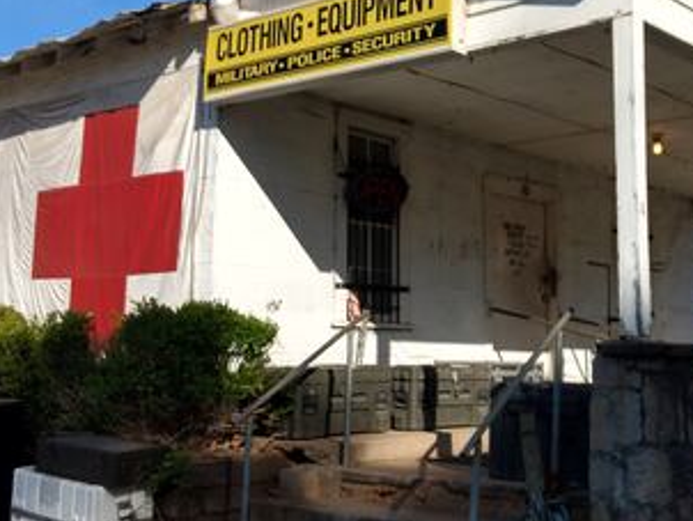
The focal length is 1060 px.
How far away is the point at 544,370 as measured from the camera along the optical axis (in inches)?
496

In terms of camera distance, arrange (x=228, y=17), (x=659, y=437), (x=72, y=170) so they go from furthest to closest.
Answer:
(x=72, y=170) > (x=228, y=17) > (x=659, y=437)

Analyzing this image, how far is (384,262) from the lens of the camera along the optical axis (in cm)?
1066

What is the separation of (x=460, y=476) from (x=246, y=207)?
312 centimetres

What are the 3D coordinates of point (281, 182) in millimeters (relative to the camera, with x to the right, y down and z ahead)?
(-588, -711, 9630)

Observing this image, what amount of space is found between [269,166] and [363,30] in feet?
6.46

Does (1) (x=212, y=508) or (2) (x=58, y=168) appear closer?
(1) (x=212, y=508)

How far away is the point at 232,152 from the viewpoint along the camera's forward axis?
9.26m

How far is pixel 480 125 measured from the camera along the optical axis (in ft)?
36.2

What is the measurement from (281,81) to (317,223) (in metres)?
1.79

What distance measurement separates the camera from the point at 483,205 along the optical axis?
1173 cm

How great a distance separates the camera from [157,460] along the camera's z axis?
7.35 metres

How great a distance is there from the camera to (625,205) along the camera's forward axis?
6597 mm

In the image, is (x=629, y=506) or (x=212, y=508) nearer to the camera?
(x=629, y=506)

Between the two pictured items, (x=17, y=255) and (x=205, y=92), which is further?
(x=17, y=255)

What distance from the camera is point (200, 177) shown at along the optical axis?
30.5ft

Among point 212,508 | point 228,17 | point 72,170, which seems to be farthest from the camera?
point 72,170

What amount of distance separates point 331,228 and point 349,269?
49cm

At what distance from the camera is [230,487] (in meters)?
7.73

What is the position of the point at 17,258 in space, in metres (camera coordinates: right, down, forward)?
(-3.43, -0.04, 11.37)

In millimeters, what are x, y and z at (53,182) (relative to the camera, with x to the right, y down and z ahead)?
(-2967, -804, 10994)

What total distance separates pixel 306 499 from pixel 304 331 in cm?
225

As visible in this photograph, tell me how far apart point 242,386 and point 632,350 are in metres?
3.51
